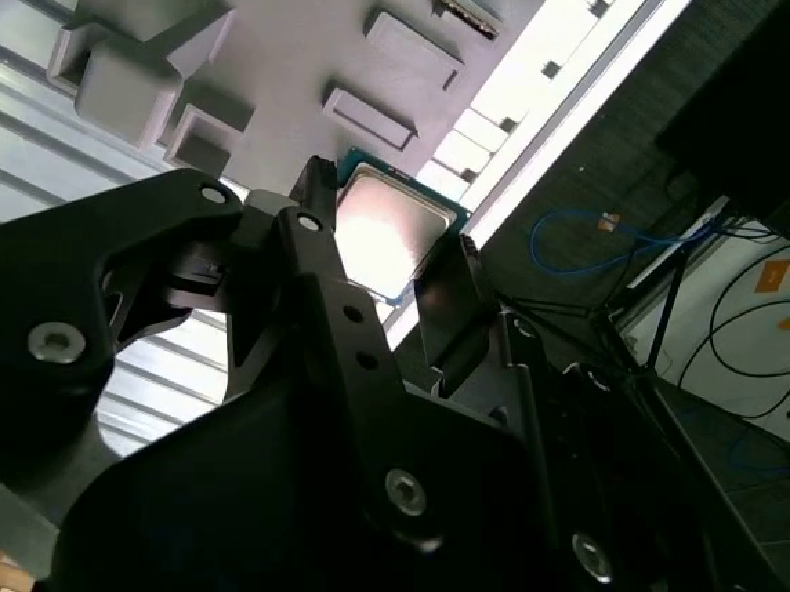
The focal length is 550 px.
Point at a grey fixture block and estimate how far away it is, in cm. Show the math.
Pixel: (390, 33)
Endpoints: (372, 23), (456, 79)
Size in the image = sqrt((456 - 372)^2 + (79 - 23)^2) = 101 px
Real size ≈ 5.7 cm
Distance = focal length * real size / size in the image = 550 * 5.7 / 101 = 31.0 cm
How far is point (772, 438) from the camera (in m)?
1.615
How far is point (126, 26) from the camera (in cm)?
30.3
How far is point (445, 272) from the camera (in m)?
0.145
